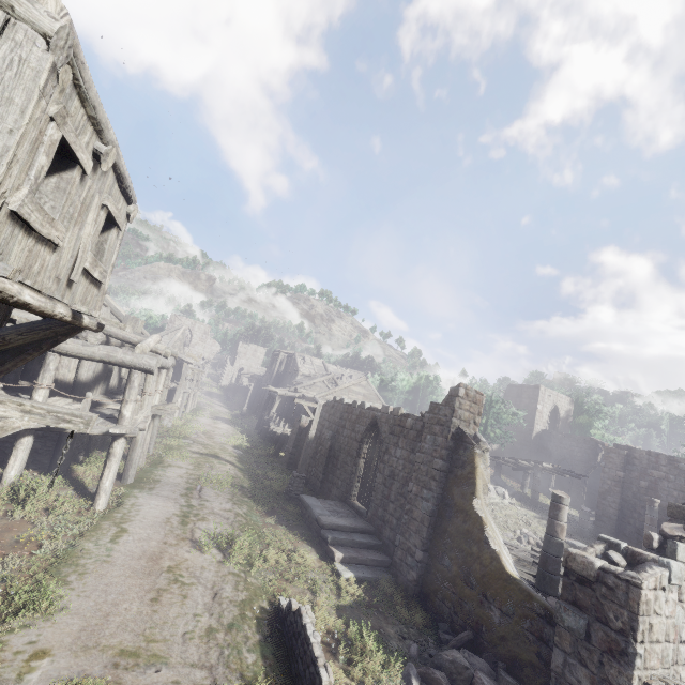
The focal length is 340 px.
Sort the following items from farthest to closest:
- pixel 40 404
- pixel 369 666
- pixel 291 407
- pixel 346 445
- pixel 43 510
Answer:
pixel 291 407 → pixel 346 445 → pixel 43 510 → pixel 369 666 → pixel 40 404

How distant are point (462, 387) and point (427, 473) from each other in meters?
3.18

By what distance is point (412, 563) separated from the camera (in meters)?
11.0

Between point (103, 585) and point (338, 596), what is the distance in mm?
5964

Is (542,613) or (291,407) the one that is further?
(291,407)

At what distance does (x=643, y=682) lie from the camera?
5953mm

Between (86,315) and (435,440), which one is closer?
(86,315)

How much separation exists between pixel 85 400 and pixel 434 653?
12001 mm

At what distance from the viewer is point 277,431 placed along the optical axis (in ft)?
90.2

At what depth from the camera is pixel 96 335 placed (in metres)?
13.2

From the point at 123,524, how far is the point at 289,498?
7.97 m

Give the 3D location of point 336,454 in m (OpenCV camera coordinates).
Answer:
(-0.32, 6.04, 18.50)

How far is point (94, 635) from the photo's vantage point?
6.16 meters

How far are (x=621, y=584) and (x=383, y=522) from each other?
8333 millimetres

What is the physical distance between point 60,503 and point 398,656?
10.3 m

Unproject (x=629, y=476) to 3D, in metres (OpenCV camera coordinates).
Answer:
(19.30, 9.02, 23.00)

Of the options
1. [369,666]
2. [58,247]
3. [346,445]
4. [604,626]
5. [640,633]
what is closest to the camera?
[58,247]

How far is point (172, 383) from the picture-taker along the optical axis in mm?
34969

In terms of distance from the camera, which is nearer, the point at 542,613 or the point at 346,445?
the point at 542,613

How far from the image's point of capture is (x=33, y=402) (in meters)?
3.68

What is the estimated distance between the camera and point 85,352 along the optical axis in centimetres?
1101

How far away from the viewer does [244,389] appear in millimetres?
72625

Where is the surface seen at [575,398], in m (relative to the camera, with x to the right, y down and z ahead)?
(27.93, 6.74, 41.09)
